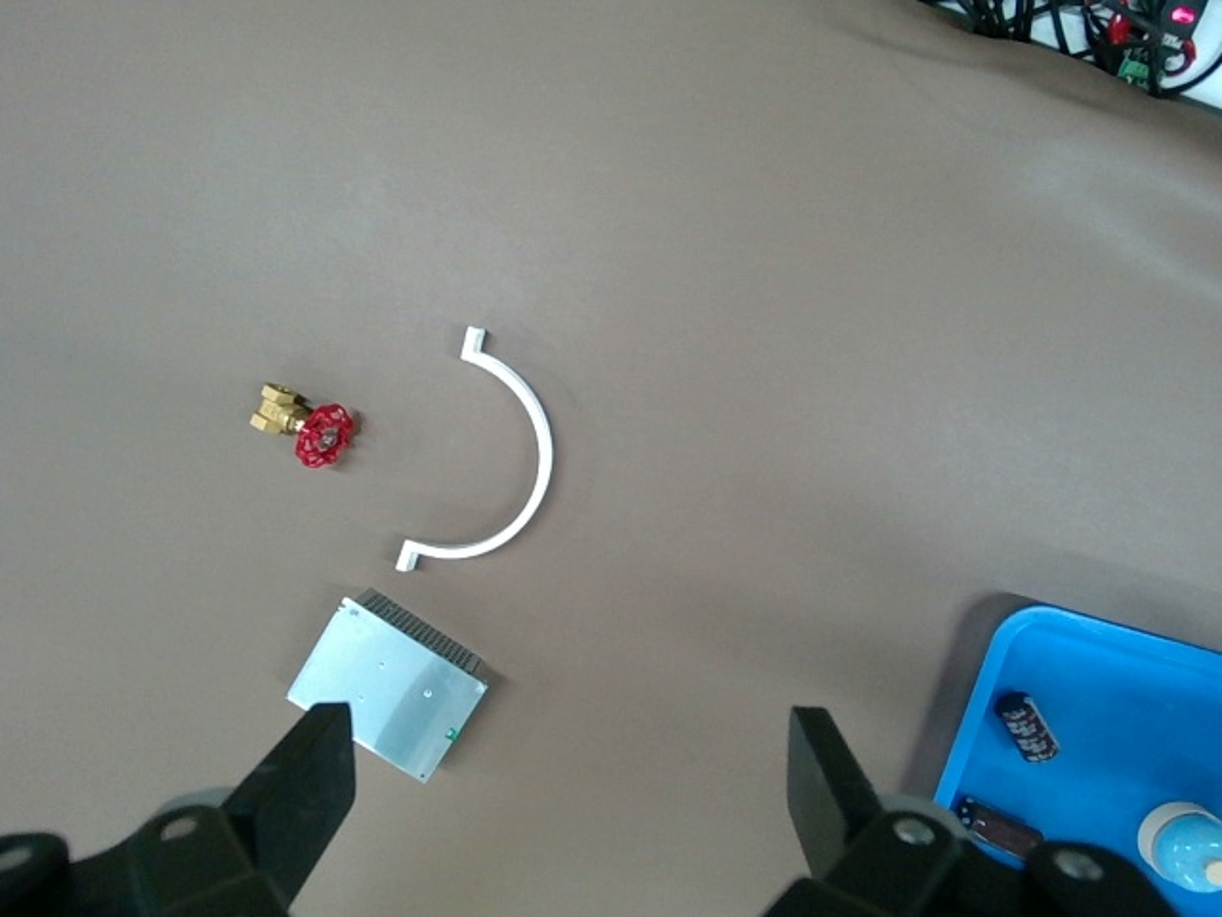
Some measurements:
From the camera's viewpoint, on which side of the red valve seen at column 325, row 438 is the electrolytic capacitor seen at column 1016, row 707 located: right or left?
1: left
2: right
2
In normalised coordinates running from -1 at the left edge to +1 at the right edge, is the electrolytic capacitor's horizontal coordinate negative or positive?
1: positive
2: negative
1
